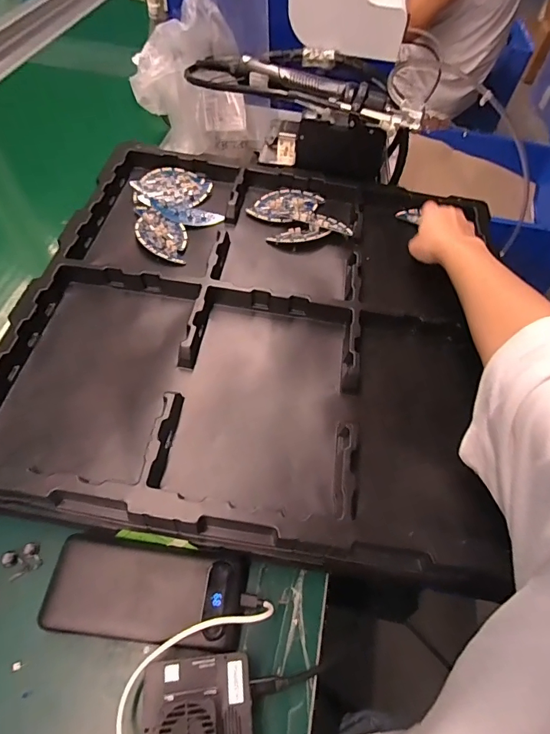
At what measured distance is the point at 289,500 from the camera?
359 millimetres

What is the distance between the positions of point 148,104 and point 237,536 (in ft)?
2.104

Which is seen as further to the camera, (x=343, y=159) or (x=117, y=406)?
(x=343, y=159)

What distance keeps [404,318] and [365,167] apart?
0.864 ft

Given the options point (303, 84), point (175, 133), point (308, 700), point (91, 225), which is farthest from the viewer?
point (175, 133)

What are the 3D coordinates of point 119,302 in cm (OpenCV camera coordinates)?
(-17.6, -7.2, 47.6)

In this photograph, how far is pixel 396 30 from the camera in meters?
0.571

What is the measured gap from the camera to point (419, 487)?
0.356m

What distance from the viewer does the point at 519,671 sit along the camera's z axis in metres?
0.220

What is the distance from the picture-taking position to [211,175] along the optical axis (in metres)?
0.611

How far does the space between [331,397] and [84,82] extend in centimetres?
94.9

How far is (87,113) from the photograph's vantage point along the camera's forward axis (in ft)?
3.194

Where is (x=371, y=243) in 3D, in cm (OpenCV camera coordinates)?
(12.8, -16.2, 56.7)

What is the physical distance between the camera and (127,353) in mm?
430

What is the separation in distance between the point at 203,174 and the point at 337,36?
25.7 cm

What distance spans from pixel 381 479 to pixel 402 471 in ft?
0.072

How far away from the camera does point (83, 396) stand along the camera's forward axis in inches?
15.49

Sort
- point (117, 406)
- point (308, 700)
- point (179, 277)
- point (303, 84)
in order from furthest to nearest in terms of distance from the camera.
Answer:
1. point (303, 84)
2. point (179, 277)
3. point (117, 406)
4. point (308, 700)

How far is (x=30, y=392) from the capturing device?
0.395 meters

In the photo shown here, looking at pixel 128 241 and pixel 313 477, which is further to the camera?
pixel 128 241

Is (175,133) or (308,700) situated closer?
(308,700)

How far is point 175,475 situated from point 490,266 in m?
0.353

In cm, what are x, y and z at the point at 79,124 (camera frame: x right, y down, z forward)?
(-45.2, -56.0, 98.5)
